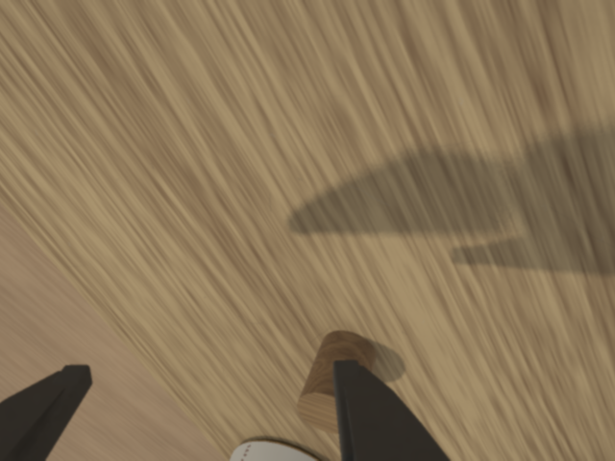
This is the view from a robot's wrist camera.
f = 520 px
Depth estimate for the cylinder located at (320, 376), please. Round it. 21 centimetres
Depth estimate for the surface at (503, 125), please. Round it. 16 centimetres
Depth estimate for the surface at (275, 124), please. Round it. 18 centimetres
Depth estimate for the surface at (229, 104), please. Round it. 18 centimetres
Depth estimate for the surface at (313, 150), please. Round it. 18 centimetres
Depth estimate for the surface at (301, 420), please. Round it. 29 centimetres
